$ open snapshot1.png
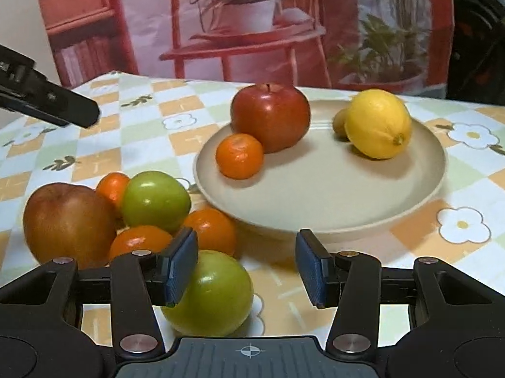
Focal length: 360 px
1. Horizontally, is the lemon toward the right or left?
right
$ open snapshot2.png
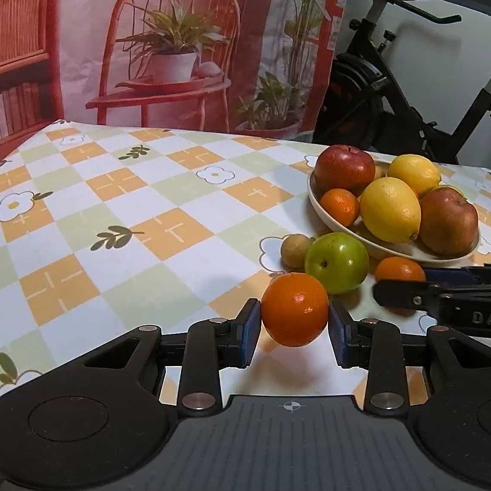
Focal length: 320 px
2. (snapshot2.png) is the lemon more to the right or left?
right
